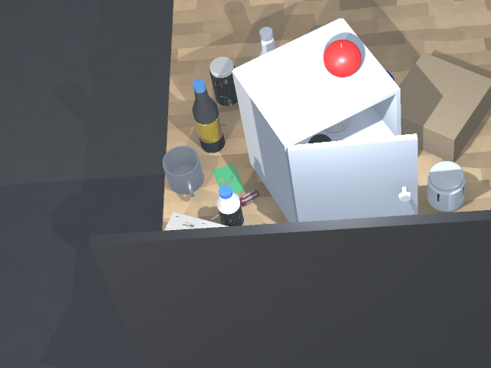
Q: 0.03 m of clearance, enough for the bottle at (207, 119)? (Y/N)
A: N.
